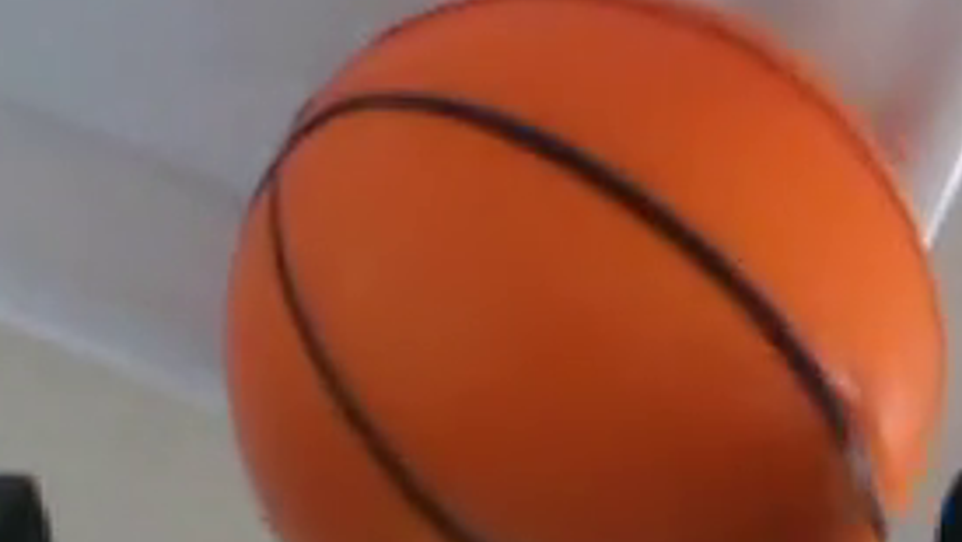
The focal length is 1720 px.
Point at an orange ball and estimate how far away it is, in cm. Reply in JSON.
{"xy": [589, 319], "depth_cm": 12.2}
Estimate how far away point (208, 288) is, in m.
0.186
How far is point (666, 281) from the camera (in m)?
0.122
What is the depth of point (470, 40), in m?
0.133
